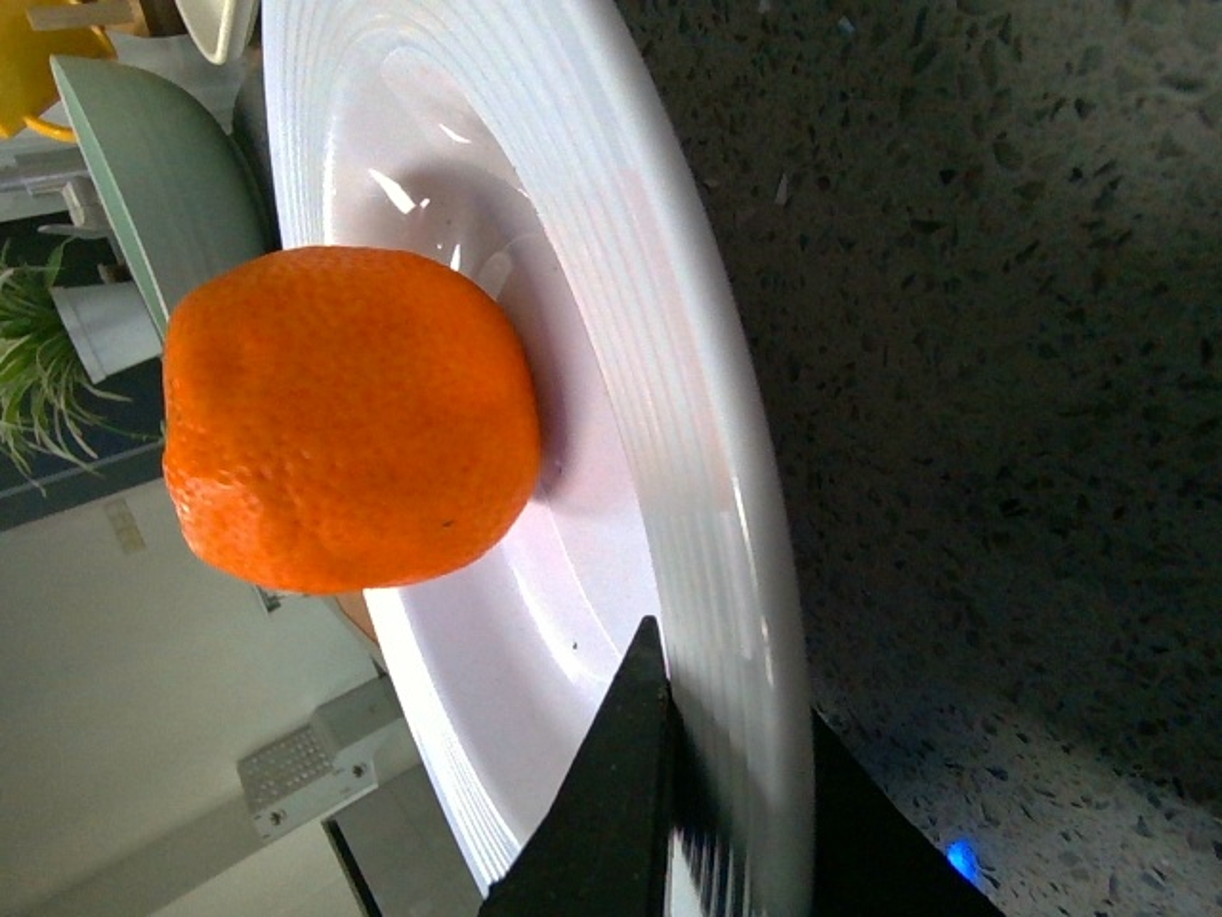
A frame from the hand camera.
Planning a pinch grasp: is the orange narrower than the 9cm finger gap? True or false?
true
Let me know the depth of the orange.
about 12.4cm
